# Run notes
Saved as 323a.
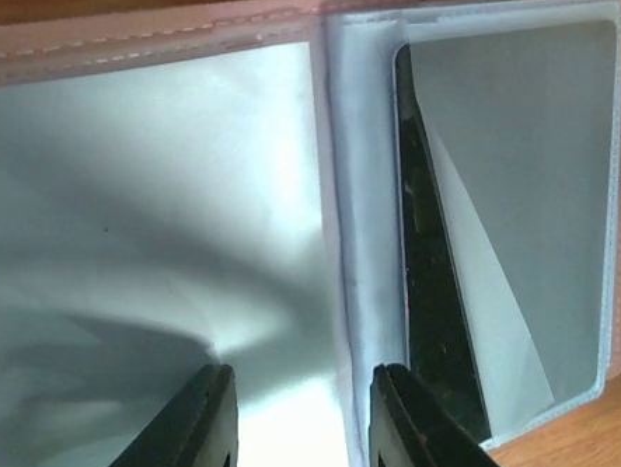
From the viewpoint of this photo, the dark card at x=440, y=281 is 0.107 meters away.
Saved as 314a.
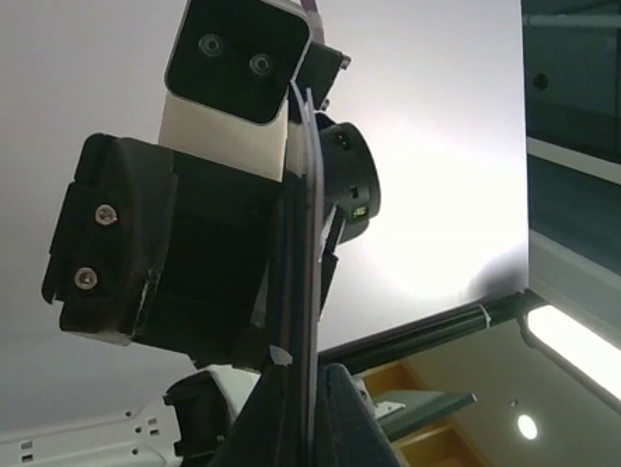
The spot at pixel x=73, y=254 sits 0.186 meters from the camera.
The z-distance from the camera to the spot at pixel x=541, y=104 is 3.485 meters.
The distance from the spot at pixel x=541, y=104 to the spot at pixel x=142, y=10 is 3.354 meters.
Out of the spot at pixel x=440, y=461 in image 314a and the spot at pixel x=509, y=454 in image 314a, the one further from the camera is the spot at pixel x=440, y=461 in image 314a.
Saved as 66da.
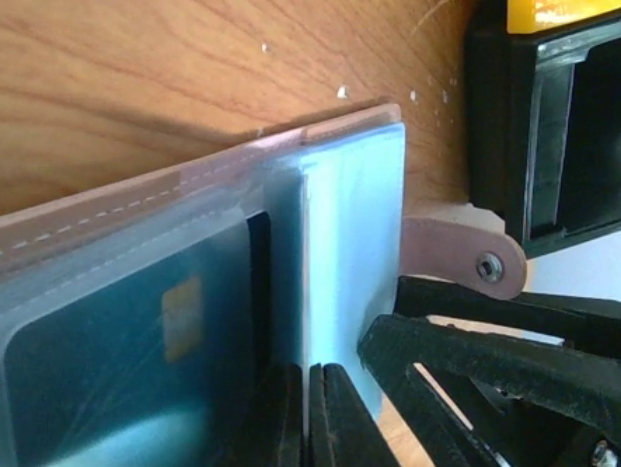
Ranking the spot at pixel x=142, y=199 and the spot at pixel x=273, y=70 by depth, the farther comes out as the spot at pixel x=273, y=70.
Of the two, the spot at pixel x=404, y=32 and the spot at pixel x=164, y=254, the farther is the spot at pixel x=404, y=32.
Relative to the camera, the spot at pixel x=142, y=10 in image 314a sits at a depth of 0.636 meters.
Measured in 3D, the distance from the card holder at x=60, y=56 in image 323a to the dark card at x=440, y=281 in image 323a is 0.076 meters.
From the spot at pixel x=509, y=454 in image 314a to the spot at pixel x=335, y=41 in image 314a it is 3.362 meters.
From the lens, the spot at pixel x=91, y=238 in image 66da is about 0.071 meters away.
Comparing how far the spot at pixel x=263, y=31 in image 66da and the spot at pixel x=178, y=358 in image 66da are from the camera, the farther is the spot at pixel x=263, y=31 in image 66da.
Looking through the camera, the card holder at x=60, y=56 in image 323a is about 0.074 meters away.
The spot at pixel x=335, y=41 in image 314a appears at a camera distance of 0.720 meters.
